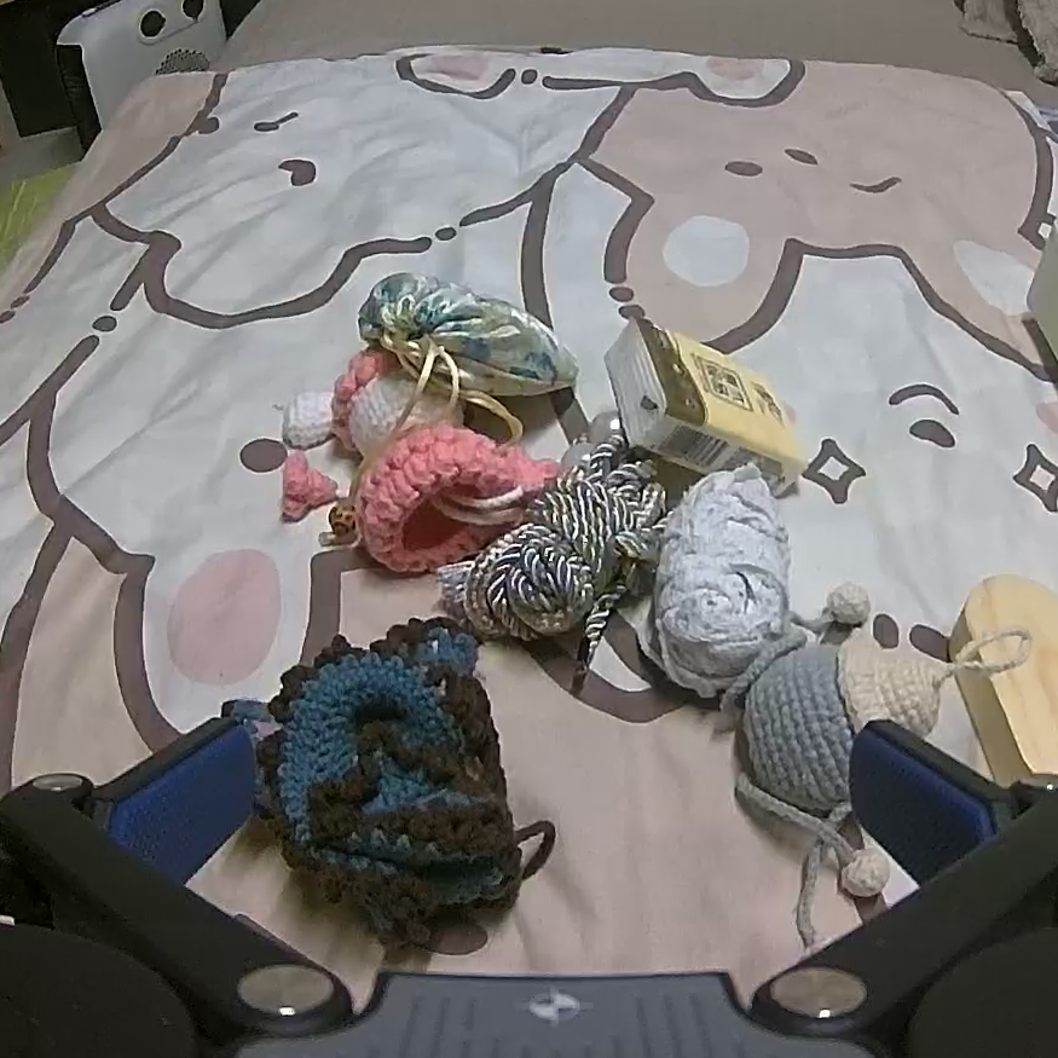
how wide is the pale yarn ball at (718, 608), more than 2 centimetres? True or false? true
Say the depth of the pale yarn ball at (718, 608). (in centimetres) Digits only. 27.0
